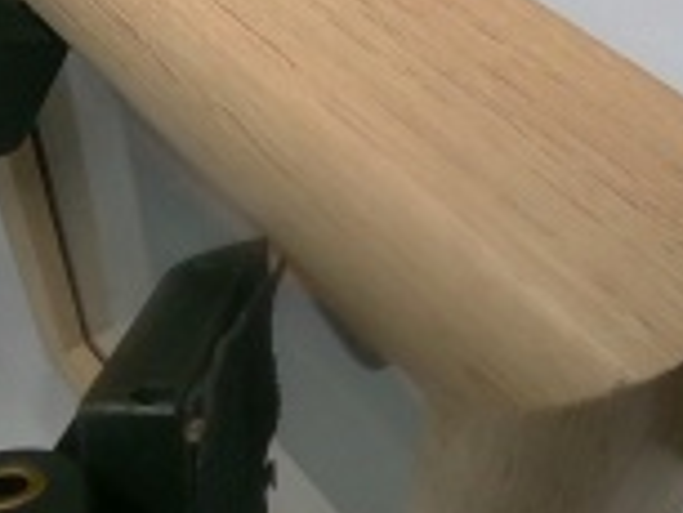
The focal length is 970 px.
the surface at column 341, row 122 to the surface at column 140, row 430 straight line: 0.026 m
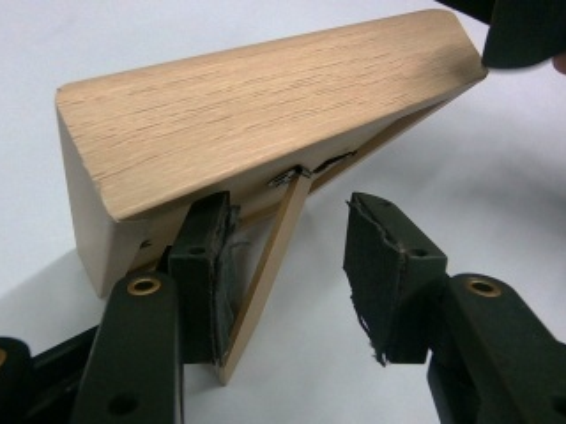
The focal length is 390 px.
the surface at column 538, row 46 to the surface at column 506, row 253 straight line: 0.167 m
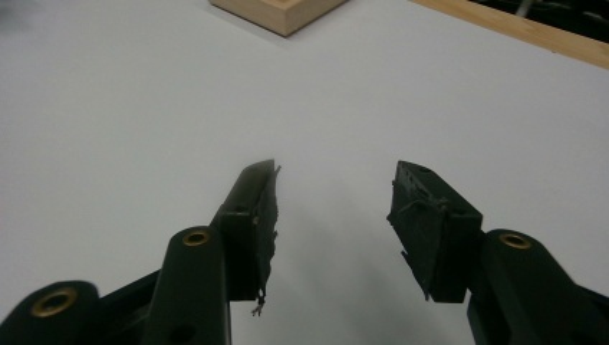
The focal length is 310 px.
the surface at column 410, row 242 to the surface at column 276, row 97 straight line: 0.188 m
